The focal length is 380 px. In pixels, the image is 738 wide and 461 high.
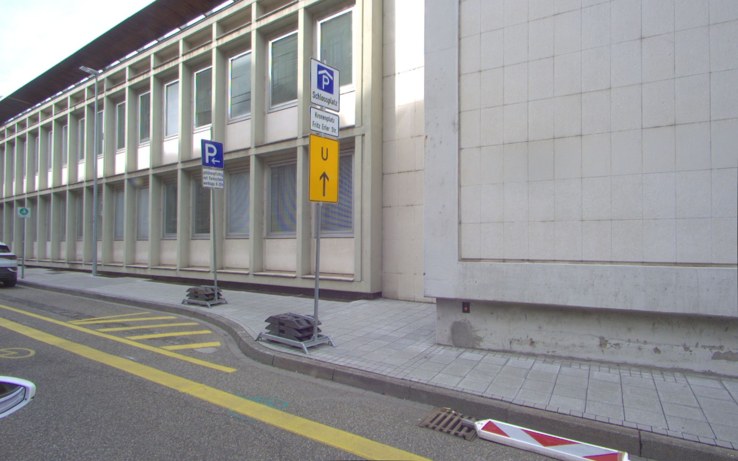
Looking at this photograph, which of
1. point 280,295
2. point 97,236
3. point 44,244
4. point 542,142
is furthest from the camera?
point 44,244

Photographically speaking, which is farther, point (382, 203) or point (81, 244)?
point (81, 244)

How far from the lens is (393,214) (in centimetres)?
940

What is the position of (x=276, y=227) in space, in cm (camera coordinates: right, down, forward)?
(-290, -32, 1186)

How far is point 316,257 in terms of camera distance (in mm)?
10482

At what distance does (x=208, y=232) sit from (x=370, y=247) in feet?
26.4

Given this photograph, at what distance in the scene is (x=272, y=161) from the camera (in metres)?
11.5

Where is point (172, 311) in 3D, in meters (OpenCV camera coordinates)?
(-4.64, 1.68, 8.88)

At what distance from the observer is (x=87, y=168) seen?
17.8 m

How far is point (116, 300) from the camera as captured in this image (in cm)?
1037

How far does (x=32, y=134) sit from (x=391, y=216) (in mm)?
24562

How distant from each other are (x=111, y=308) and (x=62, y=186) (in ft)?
47.5

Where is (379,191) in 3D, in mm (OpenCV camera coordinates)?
(252, -1105, 9431)

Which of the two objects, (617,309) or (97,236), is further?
(97,236)

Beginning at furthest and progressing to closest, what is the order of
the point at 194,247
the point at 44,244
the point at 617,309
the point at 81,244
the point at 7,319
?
the point at 44,244
the point at 81,244
the point at 194,247
the point at 7,319
the point at 617,309

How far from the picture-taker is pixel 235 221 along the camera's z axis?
12542 millimetres

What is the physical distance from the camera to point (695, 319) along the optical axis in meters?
4.18

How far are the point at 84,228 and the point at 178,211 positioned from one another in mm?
7537

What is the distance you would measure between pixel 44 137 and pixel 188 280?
15.5 meters

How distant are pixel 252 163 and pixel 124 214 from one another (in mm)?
8964

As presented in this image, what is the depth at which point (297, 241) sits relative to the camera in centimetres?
1062

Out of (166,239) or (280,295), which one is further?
(166,239)

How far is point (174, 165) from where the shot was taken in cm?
1384
